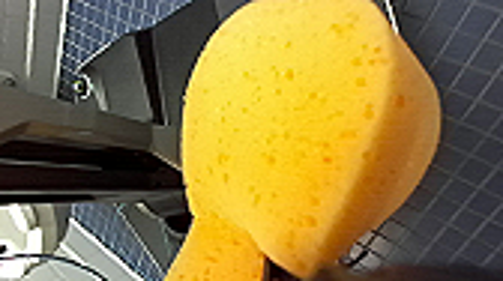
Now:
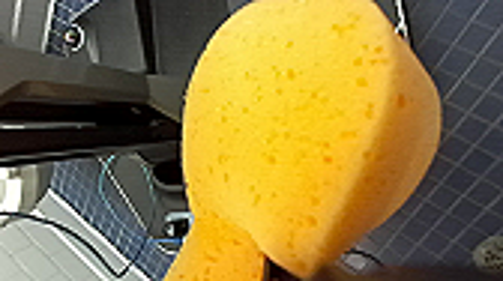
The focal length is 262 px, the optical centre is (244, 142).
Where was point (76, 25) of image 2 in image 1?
[83, 75]
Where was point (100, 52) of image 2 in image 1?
[108, 100]
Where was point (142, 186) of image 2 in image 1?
[156, 232]
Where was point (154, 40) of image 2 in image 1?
[158, 86]
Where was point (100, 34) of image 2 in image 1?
[106, 81]
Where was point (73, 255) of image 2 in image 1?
out of view
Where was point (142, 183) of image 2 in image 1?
[156, 229]
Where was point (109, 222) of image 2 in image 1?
[128, 249]
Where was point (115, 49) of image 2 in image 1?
[121, 97]
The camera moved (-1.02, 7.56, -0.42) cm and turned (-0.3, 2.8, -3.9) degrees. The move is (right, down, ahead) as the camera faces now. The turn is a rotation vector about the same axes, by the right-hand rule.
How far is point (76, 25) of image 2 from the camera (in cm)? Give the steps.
Same point in image 1: (83, 75)
Lens distortion: small
Corrected for the turn = (83, 75) rotated by (0.3, -2.8, 3.9) degrees = (70, 60)
Parallax in y = 60 - 25 = 35 px
Pixels from centre = 60 - 142 = -82 px
Depth = (focal length * move down - pixels from centre * move ahead) / parallax = (262 * 7.56 - (-82) * (-0.42)) / 35 = (1980.72 - 34.44) / 35 = 1946.28 / 35 = 55.6 cm
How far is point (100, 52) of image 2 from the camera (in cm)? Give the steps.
Same point in image 1: (108, 100)
Lens distortion: small
Corrected for the turn = (108, 100) rotated by (0.3, -2.8, 3.9) degrees = (95, 88)
Parallax in y = 88 - 52 = 36 px
Pixels from centre = 88 - 142 = -54 px
Depth = (focal length * move down - pixels from centre * move ahead) / parallax = (262 * 7.56 - (-54) * (-0.42)) / 36 = (1980.72 - 22.68) / 36 = 1958.04 / 36 = 54.4 cm
